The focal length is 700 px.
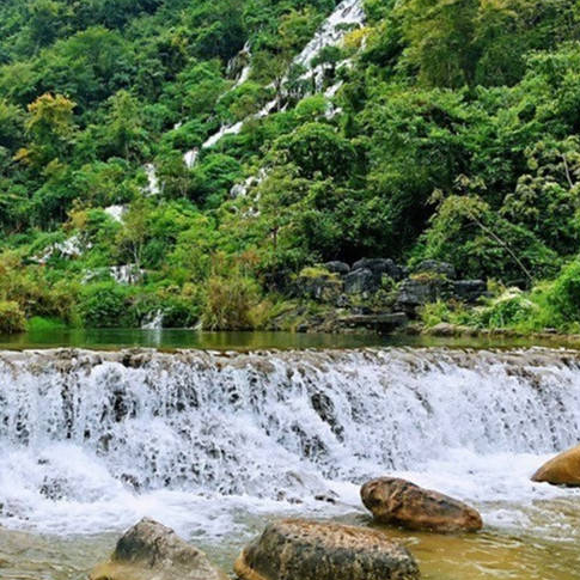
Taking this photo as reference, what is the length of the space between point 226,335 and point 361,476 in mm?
8724

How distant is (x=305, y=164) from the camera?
23278mm

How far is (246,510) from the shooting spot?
7098 millimetres

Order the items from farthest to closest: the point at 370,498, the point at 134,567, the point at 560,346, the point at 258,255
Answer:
the point at 258,255
the point at 560,346
the point at 370,498
the point at 134,567

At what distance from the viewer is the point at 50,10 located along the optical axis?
47789mm

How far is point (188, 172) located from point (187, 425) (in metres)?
24.6

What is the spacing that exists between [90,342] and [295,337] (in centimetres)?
450

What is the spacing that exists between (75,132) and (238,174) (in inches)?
439

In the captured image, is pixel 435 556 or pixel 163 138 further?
pixel 163 138

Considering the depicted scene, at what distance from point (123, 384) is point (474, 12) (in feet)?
68.5

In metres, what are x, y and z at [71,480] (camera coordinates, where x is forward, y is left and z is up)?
(7.61, 2.31, -2.01)

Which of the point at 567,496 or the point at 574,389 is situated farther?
the point at 574,389

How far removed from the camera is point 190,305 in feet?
66.0

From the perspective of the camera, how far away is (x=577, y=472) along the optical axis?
7.63m

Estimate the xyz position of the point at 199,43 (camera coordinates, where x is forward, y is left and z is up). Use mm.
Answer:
(46306, 6091, 16529)

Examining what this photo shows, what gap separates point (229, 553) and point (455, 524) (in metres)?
1.96

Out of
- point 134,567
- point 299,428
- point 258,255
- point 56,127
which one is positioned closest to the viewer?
point 134,567

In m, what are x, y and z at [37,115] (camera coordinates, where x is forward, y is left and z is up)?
(35.99, 12.92, 8.97)

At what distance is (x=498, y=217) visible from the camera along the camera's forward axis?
61.6ft

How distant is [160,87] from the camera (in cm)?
4443

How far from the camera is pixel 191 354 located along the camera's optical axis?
370 inches

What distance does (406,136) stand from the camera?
20.4 meters

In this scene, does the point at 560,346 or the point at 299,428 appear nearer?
the point at 299,428
